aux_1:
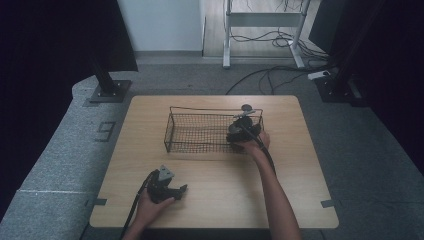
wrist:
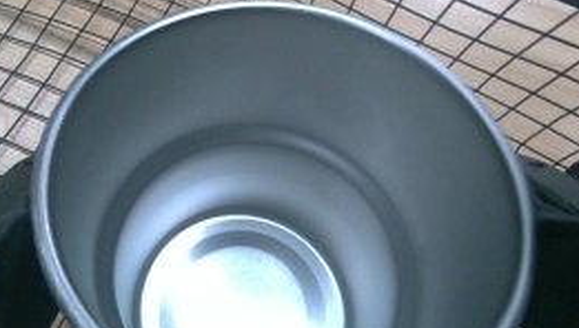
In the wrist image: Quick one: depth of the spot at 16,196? 2.7 inches.
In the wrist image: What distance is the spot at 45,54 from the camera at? 6.8 inches.
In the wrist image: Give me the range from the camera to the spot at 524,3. 8.7 inches.
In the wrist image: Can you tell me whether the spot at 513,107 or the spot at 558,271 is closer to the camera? The spot at 558,271.
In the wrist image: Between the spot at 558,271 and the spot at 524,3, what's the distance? 7.1 inches.
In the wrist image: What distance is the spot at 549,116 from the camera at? 7.9 inches.
